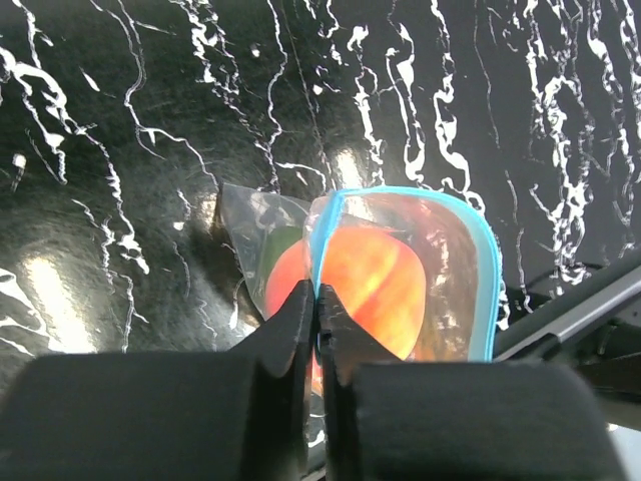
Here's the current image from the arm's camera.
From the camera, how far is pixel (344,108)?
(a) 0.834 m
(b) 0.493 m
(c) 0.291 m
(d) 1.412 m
c

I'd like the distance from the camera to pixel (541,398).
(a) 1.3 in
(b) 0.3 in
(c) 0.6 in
a

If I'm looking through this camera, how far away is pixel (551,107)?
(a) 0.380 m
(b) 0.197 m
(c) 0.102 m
a

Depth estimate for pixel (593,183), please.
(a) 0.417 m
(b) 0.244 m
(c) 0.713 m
a

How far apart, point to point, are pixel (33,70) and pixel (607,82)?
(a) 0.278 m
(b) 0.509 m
b

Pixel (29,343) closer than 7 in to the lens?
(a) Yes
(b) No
b

